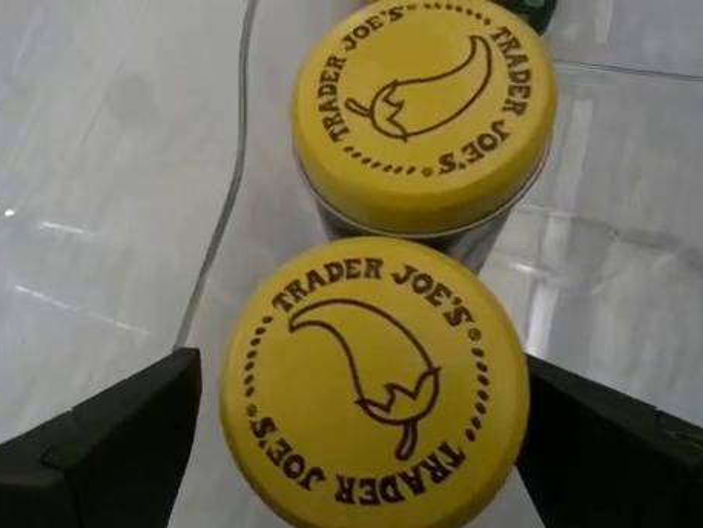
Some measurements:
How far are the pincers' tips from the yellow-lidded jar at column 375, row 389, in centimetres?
3.5
